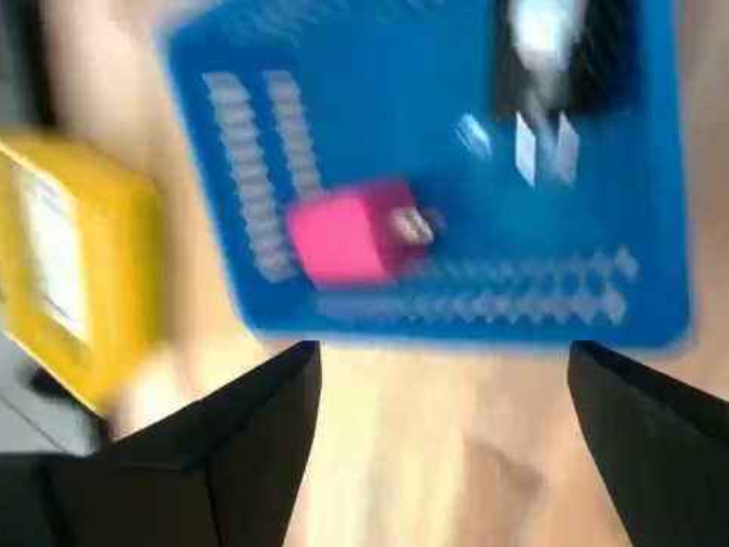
> Should the TCP slide left or right to align with the blue basket at (333,88)?
Left
> L/R offset to the yellow basket at (90,252) from the tips? Round it.
Left: 17 cm
> How far to go forward till I'm level with the yellow basket at (90,252)? Round it.
15 cm
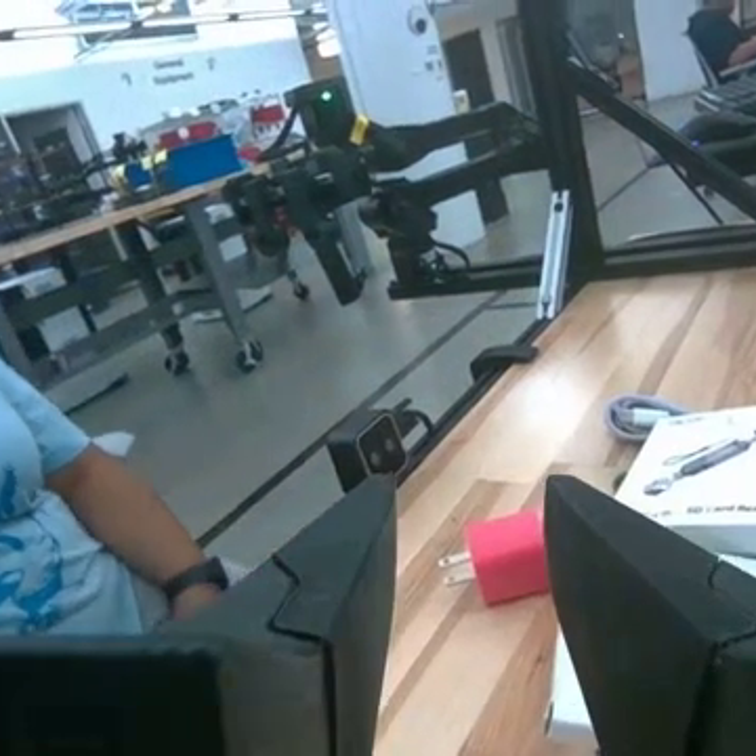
> Should the TCP slide left or right to align with the pink plug-in charger?
Right
> L/R offset to the white Acer card-reader box at (725,473) from the tips? Round it.
Right: 14 cm
> How far to go forward till I'm level with the white Acer card-reader box at (725,473)? Round it.
19 cm
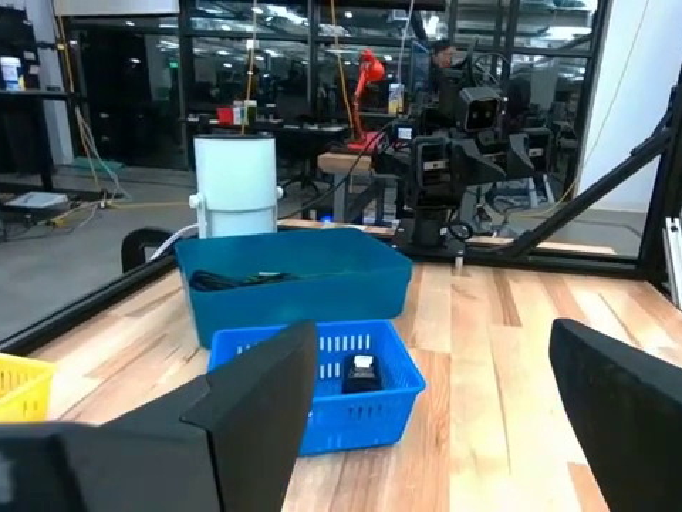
> Should the TCP slide left or right to align with the blue basket at (357,420)?
Left
> L/R offset to the yellow basket at (6,379) from the tips? Round it.
Left: 30 cm
> How far to go forward till I'm level with the yellow basket at (6,379)? Round it.
19 cm
